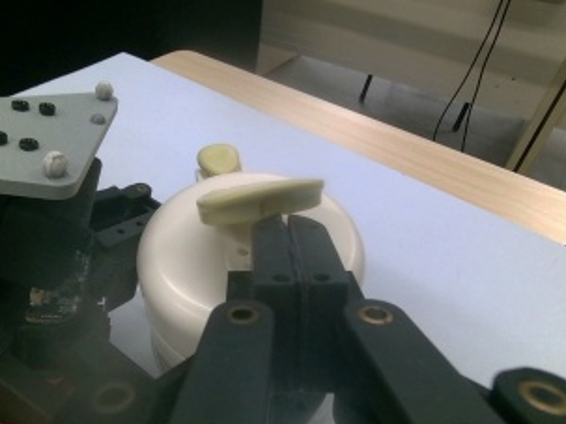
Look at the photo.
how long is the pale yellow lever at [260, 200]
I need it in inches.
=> I make the pale yellow lever at [260, 200] about 1.2 inches.
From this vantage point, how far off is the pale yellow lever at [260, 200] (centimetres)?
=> The pale yellow lever at [260, 200] sits about 10.0 centimetres away.
